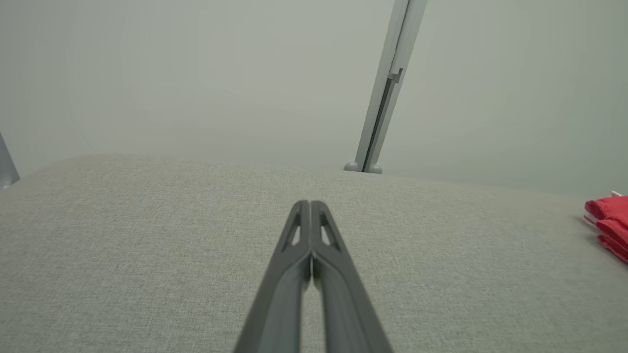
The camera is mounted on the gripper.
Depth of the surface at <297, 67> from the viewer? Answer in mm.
About 671 millimetres.
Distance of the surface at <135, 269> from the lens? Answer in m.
About 0.220 metres.
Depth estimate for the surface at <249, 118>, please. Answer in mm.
About 723 millimetres.
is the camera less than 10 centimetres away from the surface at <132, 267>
No.
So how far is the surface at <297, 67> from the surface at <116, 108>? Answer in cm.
About 46.5 centimetres.
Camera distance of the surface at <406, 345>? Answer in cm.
About 19.3 centimetres.
